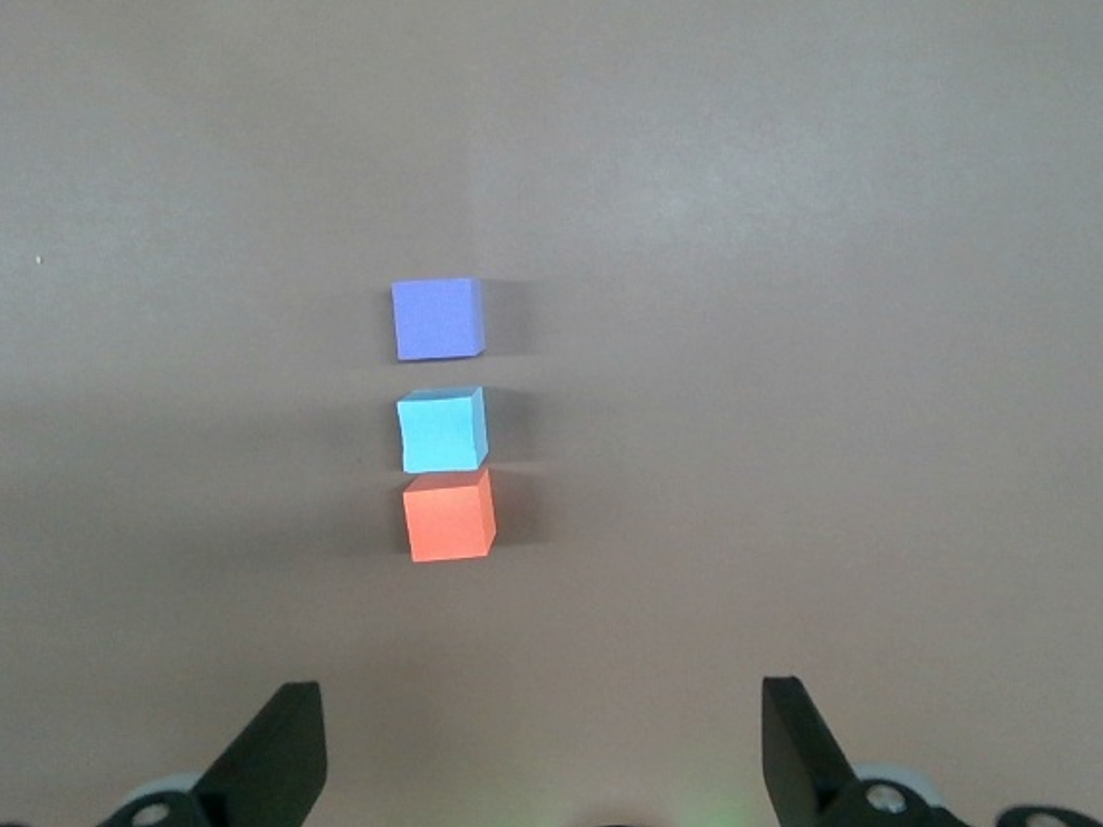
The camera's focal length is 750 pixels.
Vertically in the image, from the orange block seen at 448,504 to the blue block seen at 441,322: up or down?
up
For grasp planning: is the width of the blue block seen at 441,322 less than 10 centimeters? Write 1 for yes and 0 for no.
1
